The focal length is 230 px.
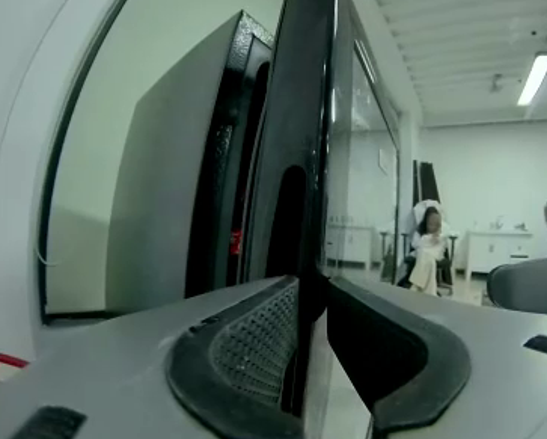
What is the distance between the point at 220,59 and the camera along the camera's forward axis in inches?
6.57

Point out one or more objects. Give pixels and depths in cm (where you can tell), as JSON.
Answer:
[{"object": "fridge", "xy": [183, 187], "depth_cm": 18.6}, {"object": "tall black-framed glass door", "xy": [311, 144]}]

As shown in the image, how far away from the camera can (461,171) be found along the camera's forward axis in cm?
313.5

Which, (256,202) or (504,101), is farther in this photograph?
(504,101)

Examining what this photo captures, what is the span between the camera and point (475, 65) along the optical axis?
1805 mm

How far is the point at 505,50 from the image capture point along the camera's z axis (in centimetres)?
134.1

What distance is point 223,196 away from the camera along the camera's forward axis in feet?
0.57

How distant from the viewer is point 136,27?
58.7cm

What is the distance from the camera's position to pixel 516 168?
8.323ft

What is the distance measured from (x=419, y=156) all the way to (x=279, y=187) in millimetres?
4320

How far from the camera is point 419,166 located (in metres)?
3.18

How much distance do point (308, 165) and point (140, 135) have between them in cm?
34.2

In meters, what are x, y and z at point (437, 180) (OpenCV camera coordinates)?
(2.914, -0.585, 3.391)

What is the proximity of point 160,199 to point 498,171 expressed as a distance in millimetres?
4714

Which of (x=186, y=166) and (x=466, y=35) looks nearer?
(x=186, y=166)

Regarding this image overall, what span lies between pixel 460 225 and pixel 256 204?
4400 mm

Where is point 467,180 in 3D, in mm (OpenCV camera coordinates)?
(3359, -524, 3082)

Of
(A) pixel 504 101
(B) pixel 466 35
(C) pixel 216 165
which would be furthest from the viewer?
(A) pixel 504 101
